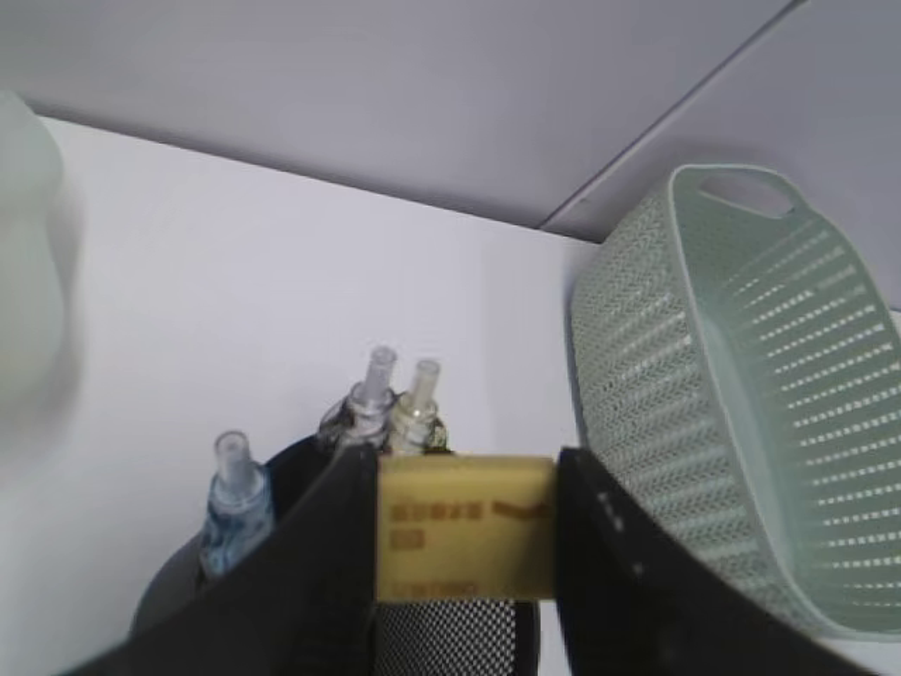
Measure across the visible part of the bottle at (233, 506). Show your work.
Real size: about 1.1 cm
Opposite edges: (207, 503), (273, 512)
Size in the image = sqrt((273 - 207)^2 + (512 - 503)^2) = 67 px
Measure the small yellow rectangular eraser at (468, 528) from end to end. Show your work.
Real size: about 2.6 cm
Opposite edges: (377, 528), (552, 528)
Size in the image = 552 - 377 = 175 px
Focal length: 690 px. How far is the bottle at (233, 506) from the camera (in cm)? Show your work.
Distance = focal length * real size / size in the image = 690 * 1.1 / 67 = 11.3 cm
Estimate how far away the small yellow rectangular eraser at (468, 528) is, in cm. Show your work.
Distance = focal length * real size / size in the image = 690 * 2.6 / 175 = 10.3 cm
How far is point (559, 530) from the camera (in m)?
0.11
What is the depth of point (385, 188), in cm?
35.5
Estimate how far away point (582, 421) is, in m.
0.34
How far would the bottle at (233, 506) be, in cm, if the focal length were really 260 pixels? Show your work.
Distance = focal length * real size / size in the image = 260 * 1.1 / 67 = 4.3 cm
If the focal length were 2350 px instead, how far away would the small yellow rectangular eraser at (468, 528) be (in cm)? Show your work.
Distance = focal length * real size / size in the image = 2350 * 2.6 / 175 = 34.9 cm
